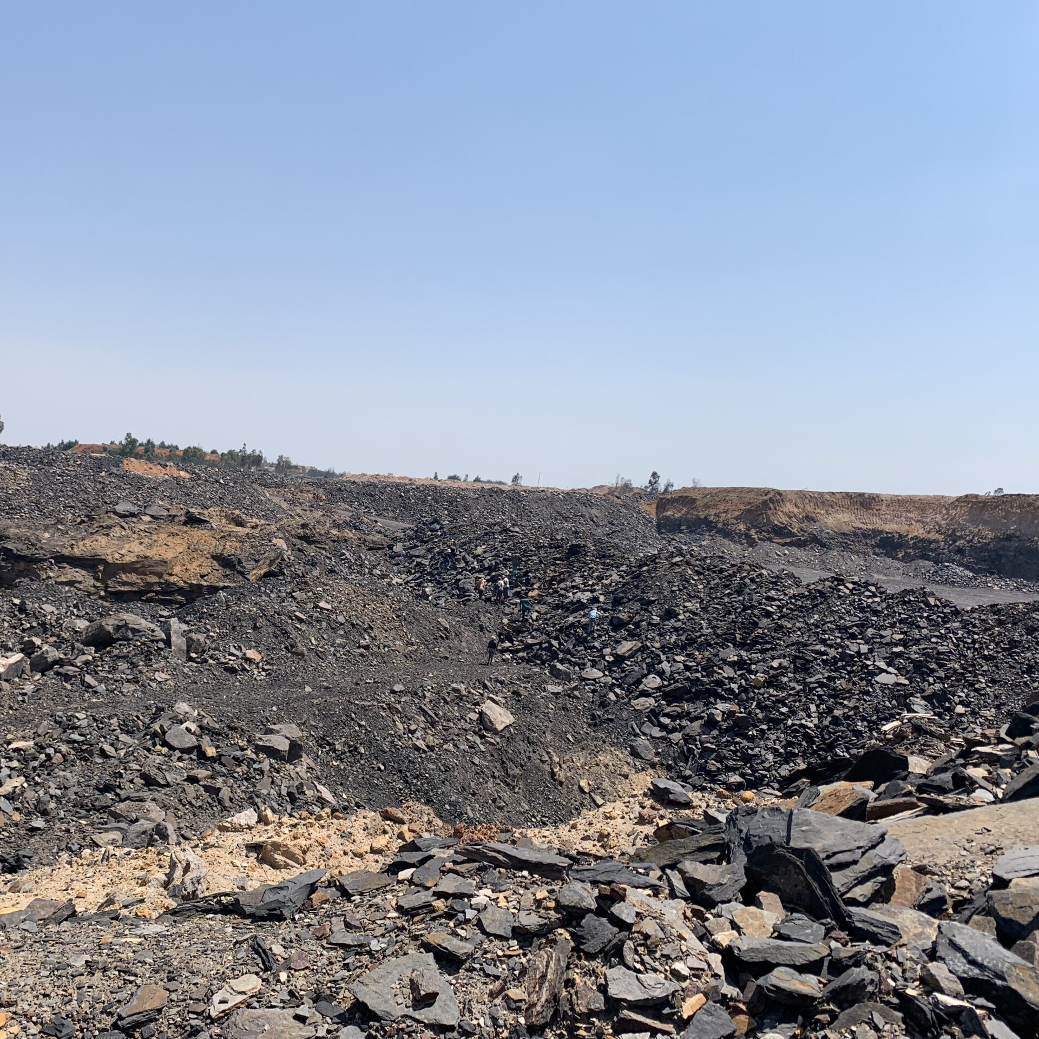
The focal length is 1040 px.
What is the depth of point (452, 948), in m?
4.369
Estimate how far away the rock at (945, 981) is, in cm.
440.0
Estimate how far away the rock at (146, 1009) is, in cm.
390.0
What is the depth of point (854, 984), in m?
3.713
